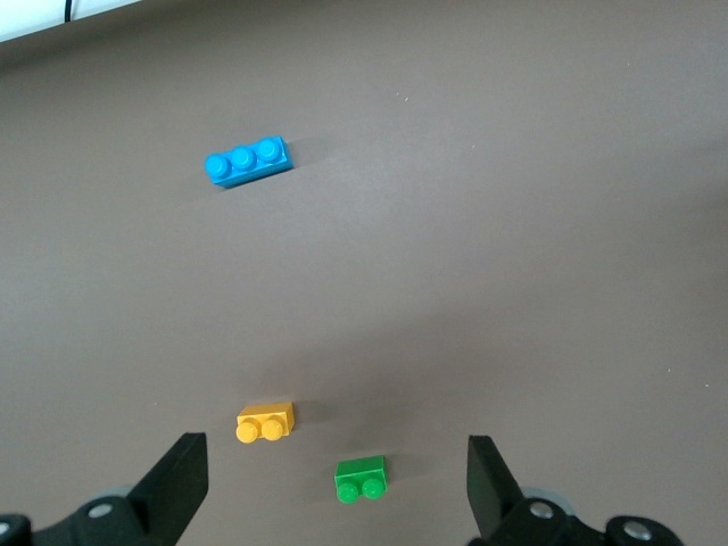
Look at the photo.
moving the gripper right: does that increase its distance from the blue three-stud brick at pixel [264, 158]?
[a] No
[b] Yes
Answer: [b]
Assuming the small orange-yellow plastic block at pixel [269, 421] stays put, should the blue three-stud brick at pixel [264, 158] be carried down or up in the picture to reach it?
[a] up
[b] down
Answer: [b]
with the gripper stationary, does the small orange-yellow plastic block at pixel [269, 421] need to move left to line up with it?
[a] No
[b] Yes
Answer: [a]
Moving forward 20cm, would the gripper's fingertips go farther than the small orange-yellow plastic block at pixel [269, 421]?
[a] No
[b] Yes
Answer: [a]
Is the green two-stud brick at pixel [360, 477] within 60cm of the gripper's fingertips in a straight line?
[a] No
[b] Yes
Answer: [b]
